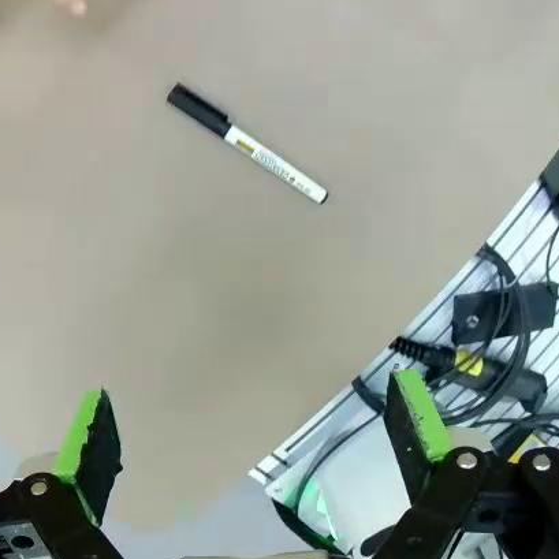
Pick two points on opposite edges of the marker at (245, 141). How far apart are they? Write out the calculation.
True span ~ 14.1 cm
Endpoints: (171, 90), (327, 197)
Apparent span = sqrt((327 - 171)**2 + (197 - 90)**2) = 189 px
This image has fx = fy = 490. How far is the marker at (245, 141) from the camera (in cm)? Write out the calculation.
Depth = focal length * true span / apparent span = 490 * 14.1 / 189 = 36.6 cm
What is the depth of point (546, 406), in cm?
59.5
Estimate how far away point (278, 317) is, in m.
0.40
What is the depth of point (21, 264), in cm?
38.9
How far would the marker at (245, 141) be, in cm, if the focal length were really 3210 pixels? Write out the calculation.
Depth = focal length * true span / apparent span = 3210 * 14.1 / 189 = 239.5 cm
